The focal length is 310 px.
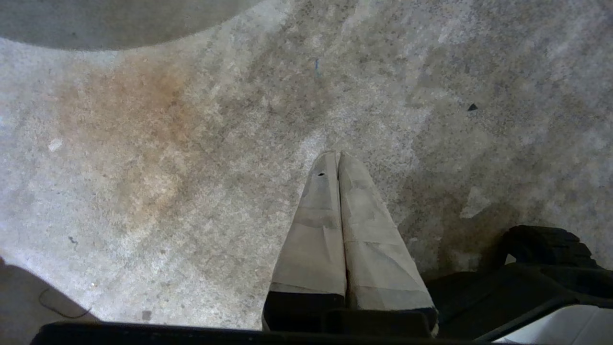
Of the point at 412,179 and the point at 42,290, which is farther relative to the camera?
the point at 42,290

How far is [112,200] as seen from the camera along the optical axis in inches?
20.97

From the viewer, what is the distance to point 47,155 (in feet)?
1.709

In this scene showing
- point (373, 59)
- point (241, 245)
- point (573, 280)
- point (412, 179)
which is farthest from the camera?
point (241, 245)

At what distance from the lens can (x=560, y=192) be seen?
19.61 inches

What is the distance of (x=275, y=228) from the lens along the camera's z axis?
53.1 cm

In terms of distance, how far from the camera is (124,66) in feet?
1.591

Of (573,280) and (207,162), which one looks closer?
(573,280)

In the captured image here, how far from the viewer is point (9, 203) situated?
0.542 meters

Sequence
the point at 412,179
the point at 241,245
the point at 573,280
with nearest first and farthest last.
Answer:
the point at 573,280 < the point at 412,179 < the point at 241,245

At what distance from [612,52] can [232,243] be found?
658 mm

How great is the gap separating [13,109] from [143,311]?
41.2cm

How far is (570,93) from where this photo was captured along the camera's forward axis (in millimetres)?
466

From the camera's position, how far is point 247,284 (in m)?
0.555

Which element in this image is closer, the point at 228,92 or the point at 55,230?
the point at 228,92

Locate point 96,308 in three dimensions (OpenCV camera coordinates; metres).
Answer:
(-0.395, 0.246, 0.578)

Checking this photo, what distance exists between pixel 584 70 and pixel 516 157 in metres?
0.155

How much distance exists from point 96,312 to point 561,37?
90.7cm

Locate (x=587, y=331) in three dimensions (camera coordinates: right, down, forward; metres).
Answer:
(0.252, 0.137, 0.276)

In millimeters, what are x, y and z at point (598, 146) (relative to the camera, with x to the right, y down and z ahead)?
(458, -50, 480)

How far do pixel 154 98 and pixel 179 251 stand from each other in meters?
0.263

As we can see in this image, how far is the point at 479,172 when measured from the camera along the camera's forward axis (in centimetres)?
49.7

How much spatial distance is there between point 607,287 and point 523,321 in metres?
0.108
